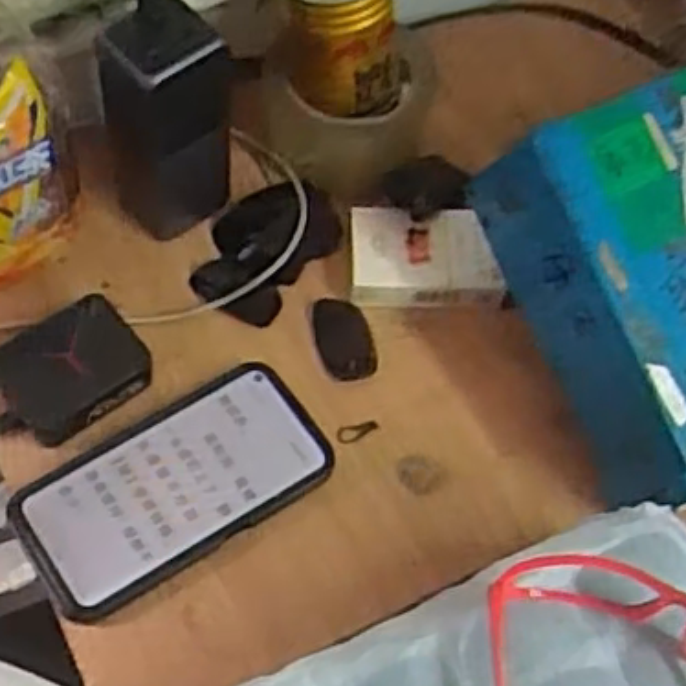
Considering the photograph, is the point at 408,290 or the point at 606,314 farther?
the point at 408,290

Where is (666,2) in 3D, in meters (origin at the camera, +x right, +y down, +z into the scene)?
(0.232, -0.242, 0.806)

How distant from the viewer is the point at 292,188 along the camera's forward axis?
2.161ft

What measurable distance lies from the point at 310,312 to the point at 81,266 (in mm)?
140

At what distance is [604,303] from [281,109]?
0.244 metres

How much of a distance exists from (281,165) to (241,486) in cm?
21.7

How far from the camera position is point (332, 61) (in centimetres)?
61.3

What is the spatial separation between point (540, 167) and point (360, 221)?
0.453 feet

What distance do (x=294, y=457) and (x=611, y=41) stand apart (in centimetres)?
39.1

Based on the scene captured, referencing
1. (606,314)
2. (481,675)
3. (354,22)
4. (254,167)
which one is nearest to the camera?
(481,675)

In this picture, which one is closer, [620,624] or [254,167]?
[620,624]

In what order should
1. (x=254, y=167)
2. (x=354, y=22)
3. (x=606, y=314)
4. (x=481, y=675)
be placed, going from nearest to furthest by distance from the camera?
1. (x=481, y=675)
2. (x=606, y=314)
3. (x=354, y=22)
4. (x=254, y=167)

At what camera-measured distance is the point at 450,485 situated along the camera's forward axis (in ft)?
1.876

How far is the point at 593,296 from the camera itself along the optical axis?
519 millimetres

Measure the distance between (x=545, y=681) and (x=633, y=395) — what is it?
0.516 feet

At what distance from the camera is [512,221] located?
55.4 centimetres

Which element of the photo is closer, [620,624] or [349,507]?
[620,624]

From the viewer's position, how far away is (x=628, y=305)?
50.2cm

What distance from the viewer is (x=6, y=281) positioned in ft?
1.968

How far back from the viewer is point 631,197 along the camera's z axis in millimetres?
520

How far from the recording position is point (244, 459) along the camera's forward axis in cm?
55.4

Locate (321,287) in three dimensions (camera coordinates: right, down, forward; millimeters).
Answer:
(-13, -33, 633)

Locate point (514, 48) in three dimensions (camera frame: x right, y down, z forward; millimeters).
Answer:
(117, -201, 762)
